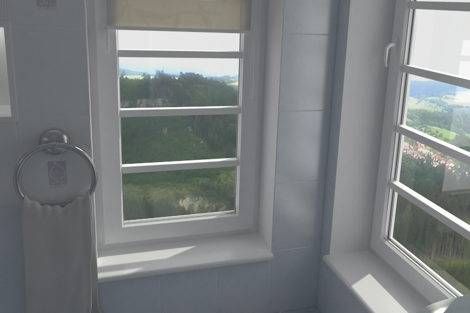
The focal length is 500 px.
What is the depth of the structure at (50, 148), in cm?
187.7
